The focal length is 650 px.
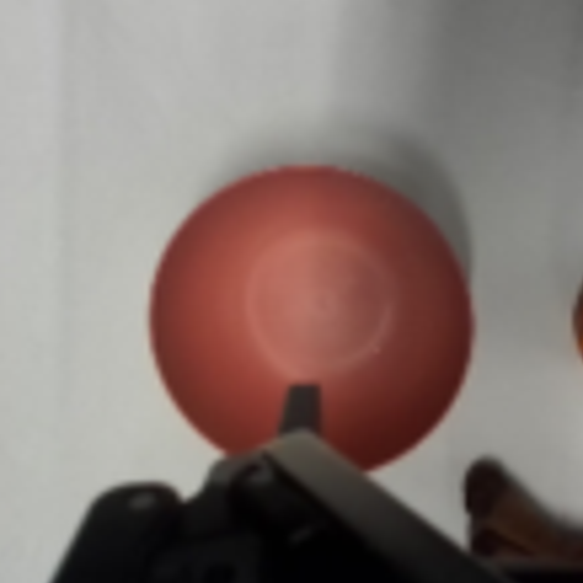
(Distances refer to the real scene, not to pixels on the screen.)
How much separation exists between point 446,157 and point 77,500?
334 millimetres

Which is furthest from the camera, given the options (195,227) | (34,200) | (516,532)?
(34,200)

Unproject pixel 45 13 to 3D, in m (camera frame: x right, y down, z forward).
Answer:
(-0.139, -0.160, 0.394)

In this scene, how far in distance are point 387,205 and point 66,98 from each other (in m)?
0.204

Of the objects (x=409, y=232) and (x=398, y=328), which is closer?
(x=409, y=232)

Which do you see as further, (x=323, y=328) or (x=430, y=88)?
(x=323, y=328)

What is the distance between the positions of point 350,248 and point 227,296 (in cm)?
8.0

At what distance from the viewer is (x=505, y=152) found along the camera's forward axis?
0.364 metres

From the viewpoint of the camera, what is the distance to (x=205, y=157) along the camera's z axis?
39.5 cm

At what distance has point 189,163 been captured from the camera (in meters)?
0.398

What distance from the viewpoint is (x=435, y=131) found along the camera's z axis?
369mm

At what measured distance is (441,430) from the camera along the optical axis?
1.327 feet

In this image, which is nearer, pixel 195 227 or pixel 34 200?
pixel 195 227

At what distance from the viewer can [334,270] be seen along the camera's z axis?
0.393 meters

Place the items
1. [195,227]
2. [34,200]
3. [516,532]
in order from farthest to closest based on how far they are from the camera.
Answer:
[34,200] > [516,532] > [195,227]

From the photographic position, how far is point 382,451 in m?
0.356

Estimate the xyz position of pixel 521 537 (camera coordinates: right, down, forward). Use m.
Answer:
(0.140, 0.151, 0.379)

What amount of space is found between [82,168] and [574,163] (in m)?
0.292

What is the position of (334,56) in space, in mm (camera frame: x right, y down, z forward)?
(25, -134, 371)

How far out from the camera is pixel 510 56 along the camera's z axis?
1.162 ft

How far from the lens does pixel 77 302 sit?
42.8cm

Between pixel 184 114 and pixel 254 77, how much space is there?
4.7 cm

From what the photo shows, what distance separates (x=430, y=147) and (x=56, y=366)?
276mm
